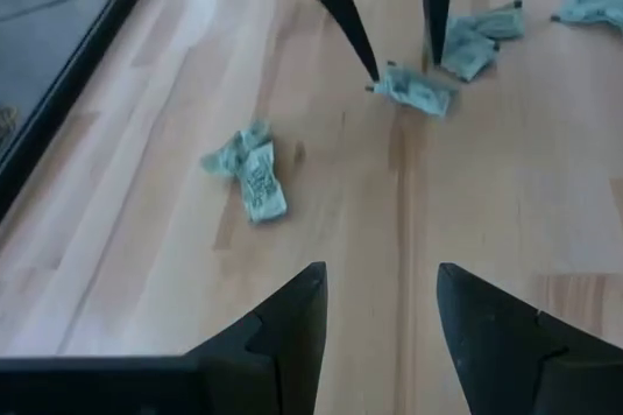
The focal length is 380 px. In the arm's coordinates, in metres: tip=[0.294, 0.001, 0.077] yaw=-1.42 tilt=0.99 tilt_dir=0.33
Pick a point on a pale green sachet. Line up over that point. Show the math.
Pale green sachet: at (404, 85)
Where the gripper would land: (416, 350)
Offset right in the image ≈ 0.013 m, after correcting for the viewing angle (in raw pixels, the point is left of the landing spot)
Offset up in the image ≈ 0.157 m
Image right, in the arm's axes = (cos(yaw), sin(yaw)) = (cos(-1.42), sin(-1.42)) = (0.150, -0.989)
Image up, in the arm's axes = (-sin(yaw), cos(yaw)) = (0.989, 0.150)
Move = offset right · image right + offset up · image up = 0.013 · (0.150, -0.989) + 0.157 · (0.989, 0.150) = (0.157, 0.011) m
Target = tip + move = (0.294, 0.001) + (0.157, 0.011) = (0.451, 0.012) m
Length of the move = √(0.157² + 0.011²) = 0.157 m
Lined up to begin with (within 0.02 m)? 0.157 ≥ 0.02, so no
